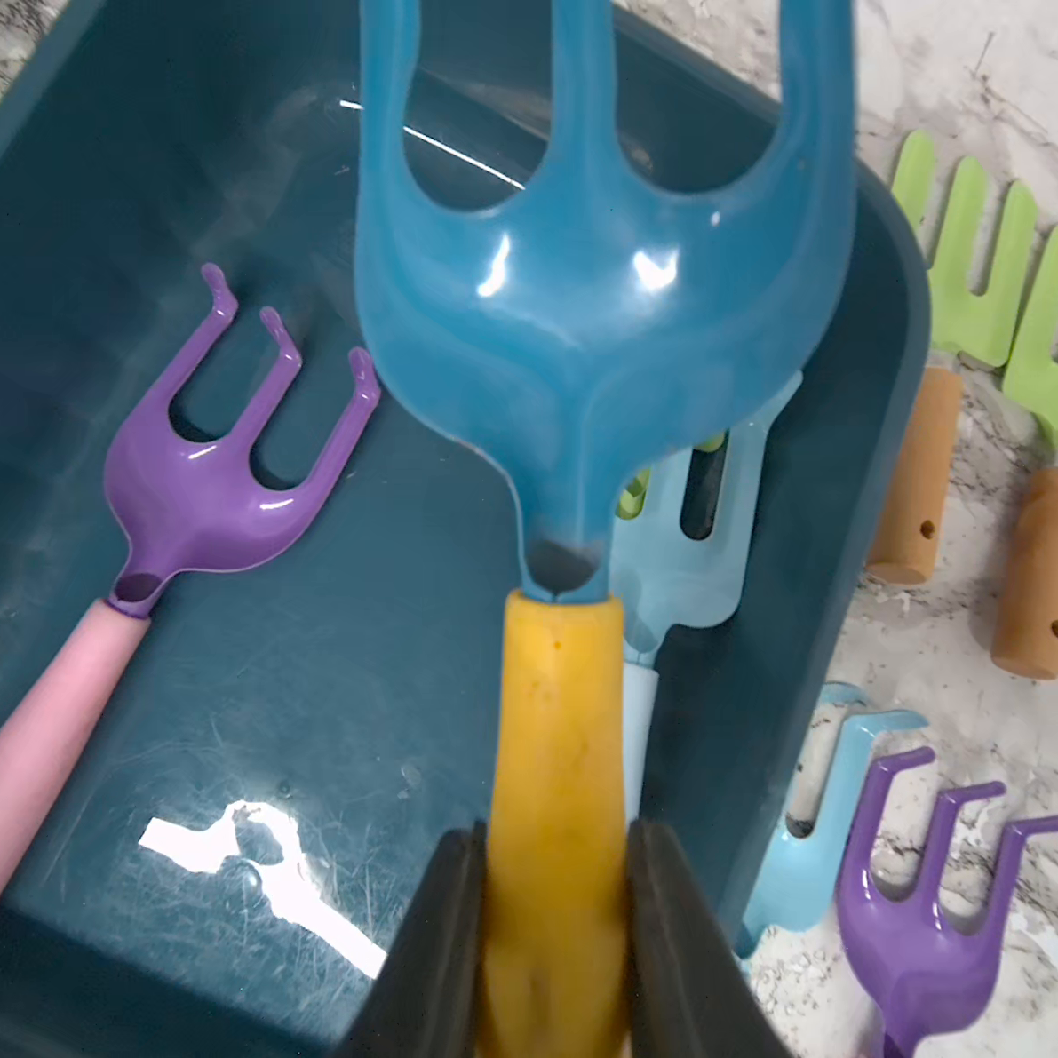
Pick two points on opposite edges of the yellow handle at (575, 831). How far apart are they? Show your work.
Physical size ≈ 1.8 cm
Edges: (489, 828), (625, 834)
Size in pixels = sqrt((625 - 489)^2 + (834 - 828)^2) = 136 px
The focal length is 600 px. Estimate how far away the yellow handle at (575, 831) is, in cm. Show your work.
Depth = focal length * physical size / size in pixels = 600 * 1.8 / 136 = 7.9 cm
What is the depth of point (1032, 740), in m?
0.248
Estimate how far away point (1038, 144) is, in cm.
27.8
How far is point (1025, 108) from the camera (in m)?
0.279
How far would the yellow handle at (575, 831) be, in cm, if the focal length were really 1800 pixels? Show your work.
Depth = focal length * physical size / size in pixels = 1800 * 1.8 / 136 = 23.8 cm
